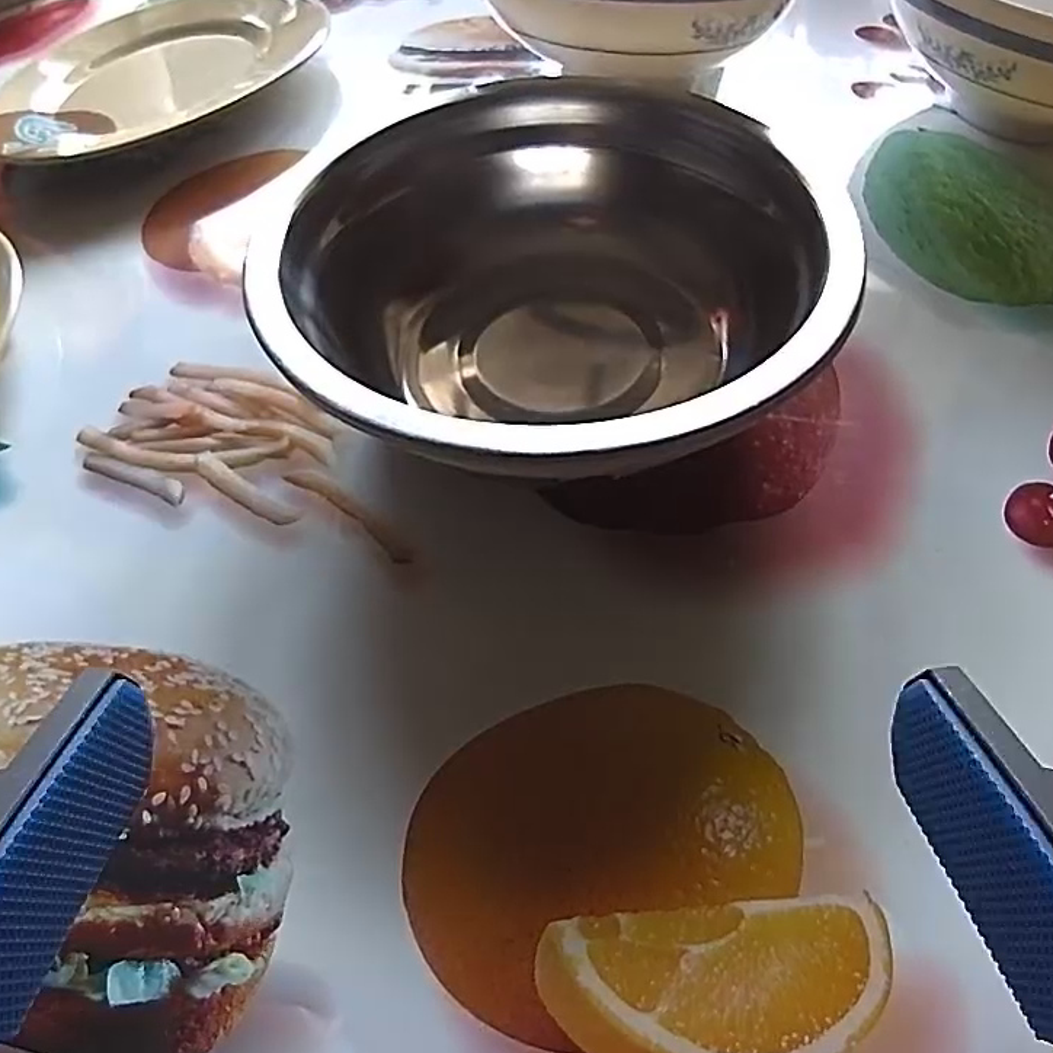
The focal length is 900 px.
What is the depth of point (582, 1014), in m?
0.113
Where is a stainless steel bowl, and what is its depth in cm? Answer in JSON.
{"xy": [554, 281], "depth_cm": 22.1}
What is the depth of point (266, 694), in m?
0.155
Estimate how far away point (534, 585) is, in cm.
16.8
